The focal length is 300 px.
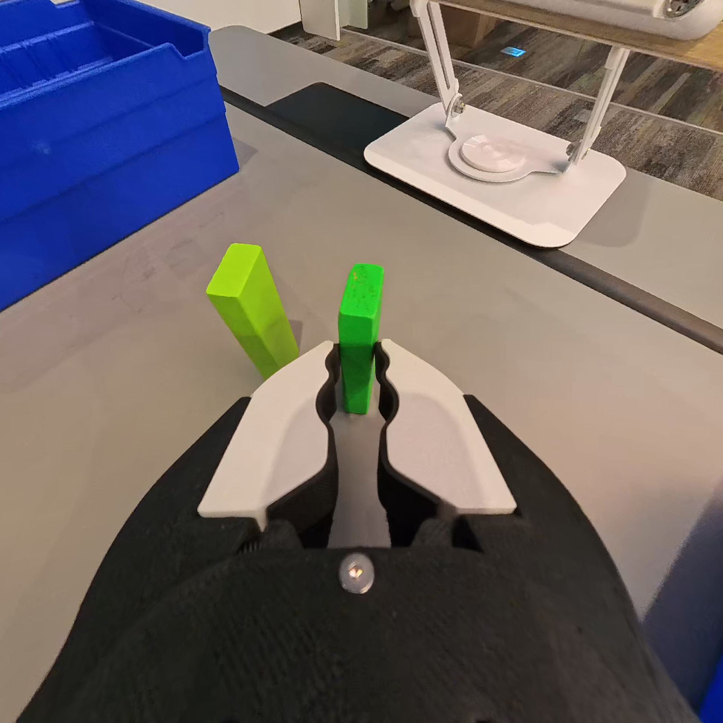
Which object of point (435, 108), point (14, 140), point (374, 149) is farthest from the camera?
point (435, 108)

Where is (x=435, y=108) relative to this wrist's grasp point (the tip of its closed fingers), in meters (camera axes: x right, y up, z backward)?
(0.090, 0.294, -0.216)

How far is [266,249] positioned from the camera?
0.852ft

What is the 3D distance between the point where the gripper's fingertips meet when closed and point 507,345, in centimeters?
12.1

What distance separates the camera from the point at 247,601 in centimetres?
4.7

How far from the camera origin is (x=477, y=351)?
208mm

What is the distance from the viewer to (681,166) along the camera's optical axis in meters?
1.511

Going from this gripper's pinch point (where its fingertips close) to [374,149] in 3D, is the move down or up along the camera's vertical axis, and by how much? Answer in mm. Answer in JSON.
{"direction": "up", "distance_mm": 219}

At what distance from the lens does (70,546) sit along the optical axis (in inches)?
6.18

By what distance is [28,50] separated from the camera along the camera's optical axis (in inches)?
11.24

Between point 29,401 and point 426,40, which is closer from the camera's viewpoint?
point 29,401

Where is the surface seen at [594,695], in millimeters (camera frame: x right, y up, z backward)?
(30, -42, -38)

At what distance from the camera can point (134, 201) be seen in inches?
10.07

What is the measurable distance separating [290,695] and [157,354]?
223mm

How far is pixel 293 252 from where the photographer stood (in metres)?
0.257

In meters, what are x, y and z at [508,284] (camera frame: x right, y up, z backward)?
(0.114, 0.060, -0.235)

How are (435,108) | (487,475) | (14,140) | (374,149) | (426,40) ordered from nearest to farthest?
1. (487,475)
2. (14,140)
3. (426,40)
4. (374,149)
5. (435,108)

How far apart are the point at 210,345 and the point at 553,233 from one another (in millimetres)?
289

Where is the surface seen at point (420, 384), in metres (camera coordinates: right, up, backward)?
(0.019, -0.008, -0.100)

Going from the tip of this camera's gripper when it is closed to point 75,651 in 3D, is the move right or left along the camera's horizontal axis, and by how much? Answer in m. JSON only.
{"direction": "left", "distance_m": 0.041}

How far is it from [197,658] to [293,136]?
0.429 meters

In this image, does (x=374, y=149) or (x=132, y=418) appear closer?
(x=132, y=418)

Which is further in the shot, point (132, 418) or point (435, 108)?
point (435, 108)

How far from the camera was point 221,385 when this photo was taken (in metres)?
0.199

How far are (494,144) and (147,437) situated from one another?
1.298 ft

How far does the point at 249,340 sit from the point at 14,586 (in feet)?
0.549

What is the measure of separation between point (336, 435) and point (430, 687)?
0.476 ft
